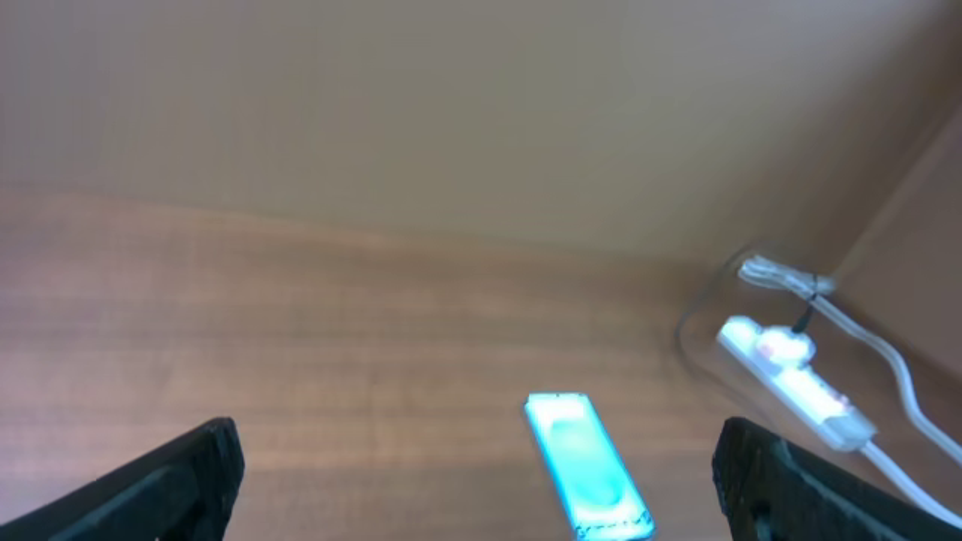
Sideways distance, fingertips to the phone located at x=609, y=517?
Roughly 3.9 in right for the phone located at x=609, y=517.
Please tell me the depth of the phone located at x=609, y=517 as seen from the camera.
Estimated at 14.9 in.
In the camera on the hand, the phone located at x=609, y=517 is how much up or down from the gripper center line?
Around 10.5 in down, I think.
